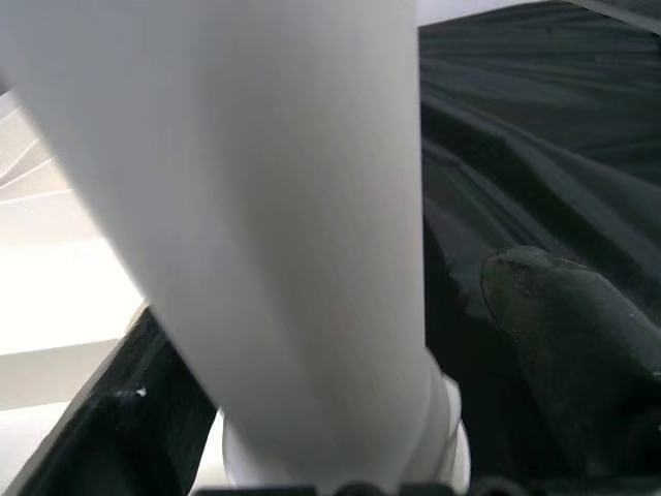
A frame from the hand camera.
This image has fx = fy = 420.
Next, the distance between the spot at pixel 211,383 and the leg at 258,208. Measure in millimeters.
Approx. 31 millimeters.
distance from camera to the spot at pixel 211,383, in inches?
Approx. 2.5 inches.
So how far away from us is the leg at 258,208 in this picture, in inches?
Approx. 1.9 inches.
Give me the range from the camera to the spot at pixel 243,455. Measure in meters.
Approx. 0.070 meters.
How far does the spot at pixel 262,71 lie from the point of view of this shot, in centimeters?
Approx. 4.8 centimeters.
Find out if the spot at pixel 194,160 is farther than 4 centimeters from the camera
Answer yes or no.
Yes.
